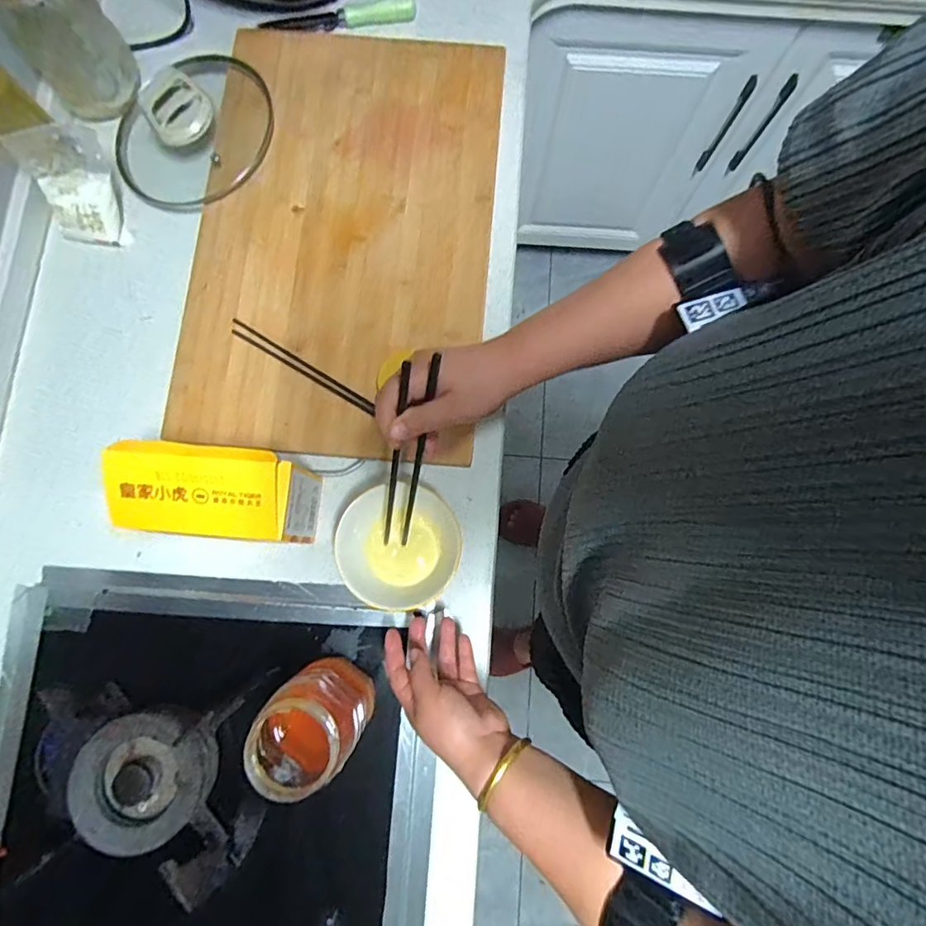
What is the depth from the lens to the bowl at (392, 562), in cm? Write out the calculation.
Edge pixels: (399, 482), (399, 612)
True span parallel to the image plane ≈ 13.6 cm
Span in pixels = 612 − 482 = 130 px
Focal length ≈ 510 px
Depth = focal length × true span / span in pixels = 510 × 13.6 / 130 = 53.4 cm
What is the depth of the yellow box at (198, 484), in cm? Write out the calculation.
Edge pixels: (102, 480), (321, 500)
True span parallel to the image plane ≈ 21.9 cm
Span in pixels = √((321 − 102)² + (500 − 480)²) = 220 px
Depth = focal length × true span / span in pixels = 510 × 21.9 / 220 = 50.8 cm
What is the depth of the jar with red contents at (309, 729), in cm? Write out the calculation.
Edge pixels: (359, 668), (258, 794)
True span parallel to the image plane ≈ 14.6 cm
Span in pixels = √((359 − 258)² + (794 − 668)²) = 161 px
Depth = focal length × true span / span in pixels = 510 × 14.6 / 161 = 46.2 cm
